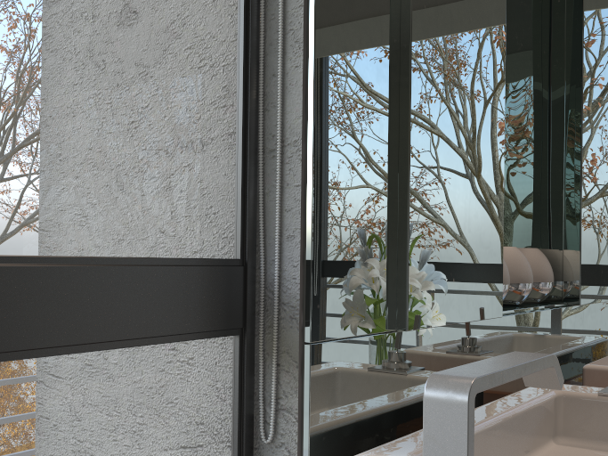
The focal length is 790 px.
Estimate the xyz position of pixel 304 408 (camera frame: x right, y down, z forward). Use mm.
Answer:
(0, 218, 947)

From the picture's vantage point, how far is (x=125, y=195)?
5.36 metres

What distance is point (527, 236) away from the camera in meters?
1.99

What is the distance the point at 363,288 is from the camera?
41.6 inches

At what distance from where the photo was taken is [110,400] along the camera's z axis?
16.6 feet

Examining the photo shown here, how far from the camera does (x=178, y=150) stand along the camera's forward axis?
5.24 m

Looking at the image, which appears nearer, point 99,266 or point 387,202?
point 99,266

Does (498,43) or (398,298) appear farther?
(498,43)

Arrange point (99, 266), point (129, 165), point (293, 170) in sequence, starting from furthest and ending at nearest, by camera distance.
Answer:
point (129, 165) > point (293, 170) > point (99, 266)

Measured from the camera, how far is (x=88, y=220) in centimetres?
541

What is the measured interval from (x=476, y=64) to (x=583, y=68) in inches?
27.8

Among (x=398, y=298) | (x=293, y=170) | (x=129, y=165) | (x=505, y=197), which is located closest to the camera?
(x=293, y=170)

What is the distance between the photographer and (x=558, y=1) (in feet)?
6.48

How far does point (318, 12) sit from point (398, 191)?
0.30 m

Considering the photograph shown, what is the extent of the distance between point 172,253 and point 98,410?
3.62ft

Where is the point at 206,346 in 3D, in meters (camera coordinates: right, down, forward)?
(-0.60, 0.74, 4.89)

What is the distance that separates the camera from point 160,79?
519cm

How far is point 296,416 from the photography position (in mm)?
945

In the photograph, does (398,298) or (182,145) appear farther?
(182,145)

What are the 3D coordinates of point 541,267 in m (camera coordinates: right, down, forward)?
(0.55, 0.09, 1.84)

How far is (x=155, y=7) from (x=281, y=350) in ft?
15.2

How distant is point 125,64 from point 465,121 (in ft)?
13.6

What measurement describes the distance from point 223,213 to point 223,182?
0.67ft
